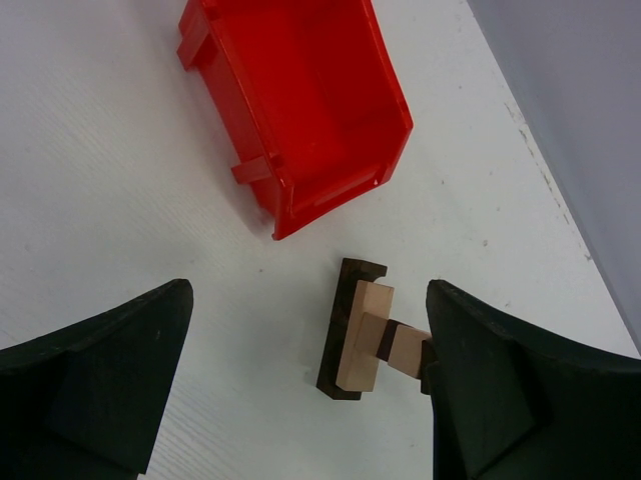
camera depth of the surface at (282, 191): 0.25 metres.
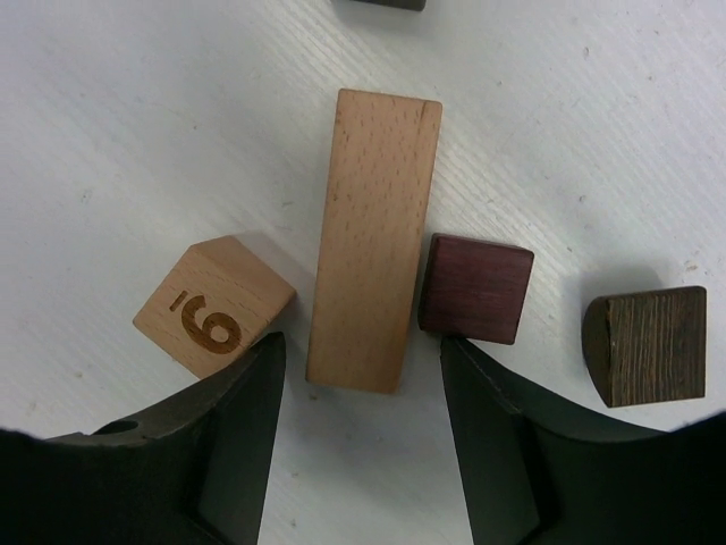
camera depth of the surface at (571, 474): 0.06 metres.
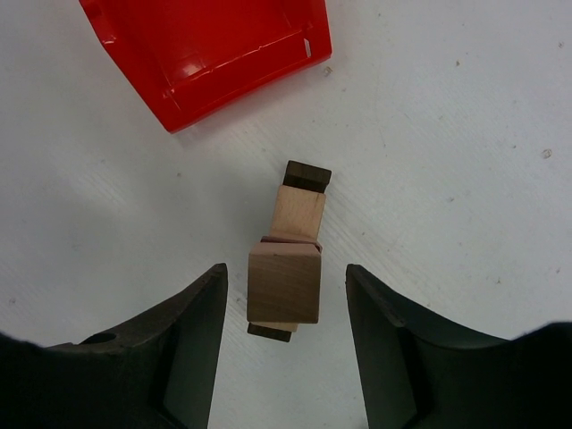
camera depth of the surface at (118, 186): 0.24 metres.
